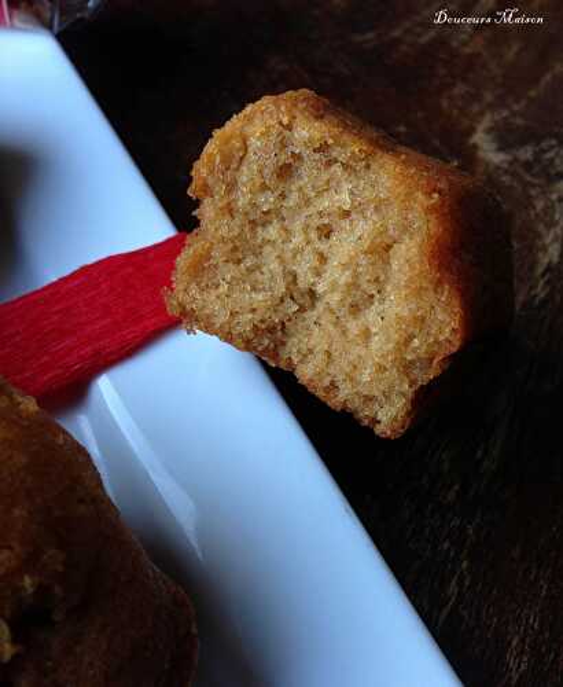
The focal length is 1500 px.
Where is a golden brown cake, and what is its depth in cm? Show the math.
Position in the image: (342, 256)
Edges: (197, 162), (474, 338)
Span in pixels = √((474 − 197)² + (338 − 162)²) = 328 px
Physical span ≈ 5.8 cm
Depth = focal length × physical span ÷ span in pixels = 1500 × 5.8 ÷ 328 = 26.5 cm
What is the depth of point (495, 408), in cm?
29.4
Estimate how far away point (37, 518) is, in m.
0.214
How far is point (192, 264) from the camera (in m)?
0.273
